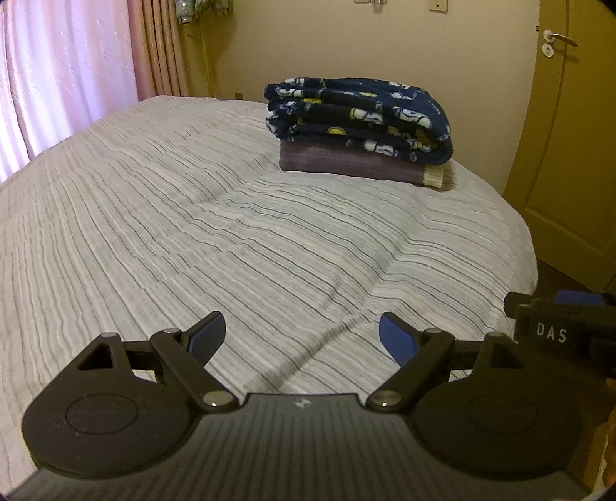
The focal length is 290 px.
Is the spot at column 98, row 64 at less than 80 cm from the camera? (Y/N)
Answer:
N
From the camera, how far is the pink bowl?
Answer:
I can't find the pink bowl in this picture.
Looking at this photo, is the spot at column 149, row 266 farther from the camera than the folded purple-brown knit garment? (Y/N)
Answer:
N
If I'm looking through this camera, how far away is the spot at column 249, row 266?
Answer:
The spot at column 249, row 266 is at a depth of 31.2 cm.
